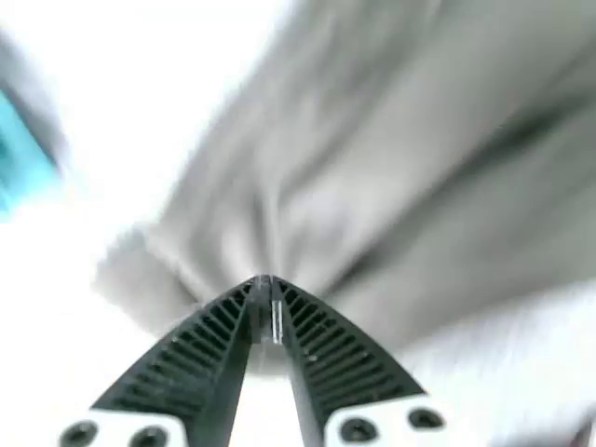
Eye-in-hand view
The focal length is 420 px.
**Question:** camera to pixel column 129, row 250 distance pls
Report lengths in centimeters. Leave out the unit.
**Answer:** 20.4

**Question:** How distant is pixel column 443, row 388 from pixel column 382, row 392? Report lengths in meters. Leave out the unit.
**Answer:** 0.194

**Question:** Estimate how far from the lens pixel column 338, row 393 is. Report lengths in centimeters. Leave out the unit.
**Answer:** 8.4

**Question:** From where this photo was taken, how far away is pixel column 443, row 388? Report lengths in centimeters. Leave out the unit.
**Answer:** 25.1

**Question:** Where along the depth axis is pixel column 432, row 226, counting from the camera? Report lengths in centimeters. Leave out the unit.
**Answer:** 18.9

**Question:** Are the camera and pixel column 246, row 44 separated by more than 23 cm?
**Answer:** no

